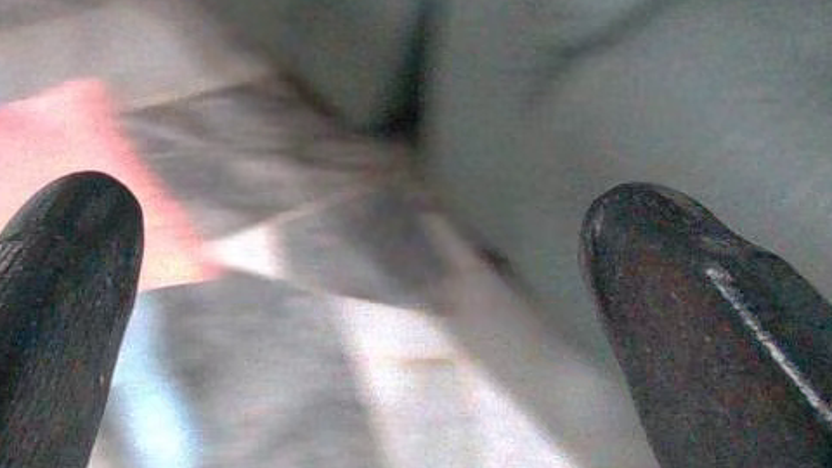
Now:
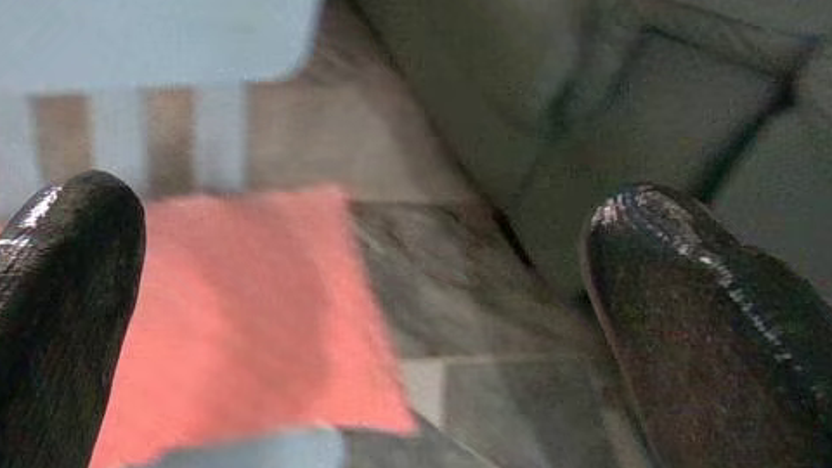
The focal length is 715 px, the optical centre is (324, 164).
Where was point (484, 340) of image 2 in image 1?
[305, 192]
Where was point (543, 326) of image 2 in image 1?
[356, 161]
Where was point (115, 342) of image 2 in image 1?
on the gripper
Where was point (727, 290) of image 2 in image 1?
on the gripper
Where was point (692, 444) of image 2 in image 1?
on the gripper
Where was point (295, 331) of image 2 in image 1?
hidden
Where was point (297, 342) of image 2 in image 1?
hidden
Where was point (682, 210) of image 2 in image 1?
on the gripper
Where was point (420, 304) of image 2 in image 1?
[237, 179]
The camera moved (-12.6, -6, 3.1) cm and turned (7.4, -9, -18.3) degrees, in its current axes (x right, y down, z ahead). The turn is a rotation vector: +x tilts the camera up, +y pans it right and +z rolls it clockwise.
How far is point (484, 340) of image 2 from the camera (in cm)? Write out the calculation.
Match in image 1: (305, 192)
Lens distortion: small
Corrected for the turn = (305, 192) rotated by (-7.4, 9, 18.3) degrees = (394, 295)
Parallax in x = 394 - 484 = -90 px
Pixels from centre = 394 - 324 = 70 px
Depth = (focal length * move right - pixels from centre * move ahead) / parallax = (715 * (-12.6) - 70 * 3.1) / (-90) = (-9009 - 217) / (-90) = -9226 / (-90) = 102.5 cm
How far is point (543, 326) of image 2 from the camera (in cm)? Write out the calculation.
Match in image 1: (356, 161)
Lens distortion: small
Corrected for the turn = (356, 161) rotated by (-7.4, 9, 18.3) degrees = (454, 282)
Parallax in x = 454 - 543 = -89 px
Pixels from centre = 454 - 324 = 130 px
Depth = (focal length * move right - pixels from centre * move ahead) / parallax = (715 * (-12.6) - 130 * 3.1) / (-89) = (-9009 - 403) / (-89) = -9412 / (-89) = 105.8 cm
